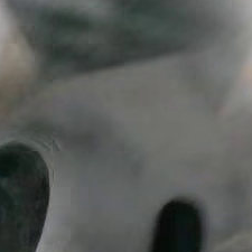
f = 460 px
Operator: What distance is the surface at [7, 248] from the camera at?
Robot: 72 mm
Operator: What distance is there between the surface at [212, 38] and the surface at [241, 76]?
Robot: 77 mm
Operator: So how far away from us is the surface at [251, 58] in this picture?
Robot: 676 mm
